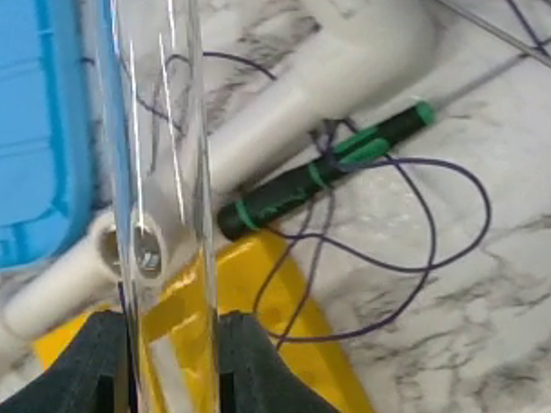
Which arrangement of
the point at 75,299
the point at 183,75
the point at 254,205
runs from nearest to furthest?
the point at 183,75 → the point at 254,205 → the point at 75,299

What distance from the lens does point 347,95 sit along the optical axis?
274 millimetres

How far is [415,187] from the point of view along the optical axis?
29.5 centimetres

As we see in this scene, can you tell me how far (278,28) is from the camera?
312mm

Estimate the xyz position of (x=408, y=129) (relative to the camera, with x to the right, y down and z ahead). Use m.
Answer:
(0.051, -0.030, 0.283)

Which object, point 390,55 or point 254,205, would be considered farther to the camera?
point 254,205

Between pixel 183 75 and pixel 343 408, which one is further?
pixel 343 408

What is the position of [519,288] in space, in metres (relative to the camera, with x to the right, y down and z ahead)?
(0.093, 0.032, 0.283)

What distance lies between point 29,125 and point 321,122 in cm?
17.1

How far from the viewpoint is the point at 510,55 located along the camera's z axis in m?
0.27

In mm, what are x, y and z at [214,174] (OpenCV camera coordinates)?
(-26, -13, 303)

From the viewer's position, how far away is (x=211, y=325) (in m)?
0.13

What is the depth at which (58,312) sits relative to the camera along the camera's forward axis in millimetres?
363

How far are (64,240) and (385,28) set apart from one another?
19.8cm

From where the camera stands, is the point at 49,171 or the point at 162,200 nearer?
the point at 162,200

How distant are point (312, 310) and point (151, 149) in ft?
0.68

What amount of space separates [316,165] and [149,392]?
18.3 cm

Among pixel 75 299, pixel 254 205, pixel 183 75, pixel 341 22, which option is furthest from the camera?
pixel 75 299

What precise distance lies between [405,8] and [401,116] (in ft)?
0.14

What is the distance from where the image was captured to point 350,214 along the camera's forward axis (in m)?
0.31

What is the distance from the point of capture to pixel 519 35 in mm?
269

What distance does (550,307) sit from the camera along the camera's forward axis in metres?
0.28

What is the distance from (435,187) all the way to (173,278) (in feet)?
0.62
